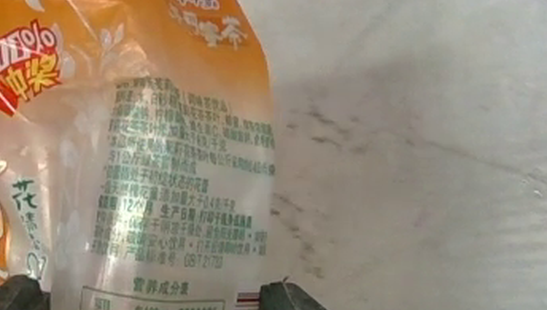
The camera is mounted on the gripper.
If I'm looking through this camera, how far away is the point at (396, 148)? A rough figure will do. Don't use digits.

Twenty centimetres.

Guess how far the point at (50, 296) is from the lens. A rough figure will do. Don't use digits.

Twelve centimetres.

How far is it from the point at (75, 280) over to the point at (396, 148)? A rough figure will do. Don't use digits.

Eleven centimetres.

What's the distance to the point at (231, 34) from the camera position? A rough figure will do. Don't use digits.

Fourteen centimetres.

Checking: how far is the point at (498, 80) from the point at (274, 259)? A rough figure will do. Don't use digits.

Eight centimetres.

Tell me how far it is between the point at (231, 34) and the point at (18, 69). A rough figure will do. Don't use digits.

Four centimetres.

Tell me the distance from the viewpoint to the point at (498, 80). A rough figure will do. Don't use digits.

Nineteen centimetres.

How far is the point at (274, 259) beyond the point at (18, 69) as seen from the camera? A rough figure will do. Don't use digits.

Nine centimetres.

